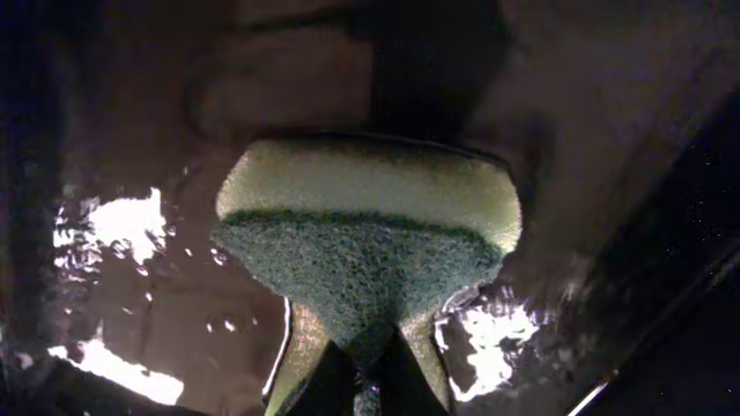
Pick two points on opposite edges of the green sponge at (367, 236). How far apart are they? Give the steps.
Actual size ≈ 4.5 cm
Opposite edges: (363, 141), (373, 362)
Size in pixels = √((373 - 363)² + (362 - 141)²) = 221 px
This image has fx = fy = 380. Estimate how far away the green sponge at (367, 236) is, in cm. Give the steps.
Distance from the camera = focal length × actual size / size in pixels = 380 × 4.5 / 221 = 7.7 cm
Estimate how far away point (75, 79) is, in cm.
8.6
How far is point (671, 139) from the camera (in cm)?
7.8
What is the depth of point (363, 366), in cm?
7.4
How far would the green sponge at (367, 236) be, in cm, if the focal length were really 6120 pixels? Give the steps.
Distance from the camera = focal length × actual size / size in pixels = 6120 × 4.5 / 221 = 124.6 cm
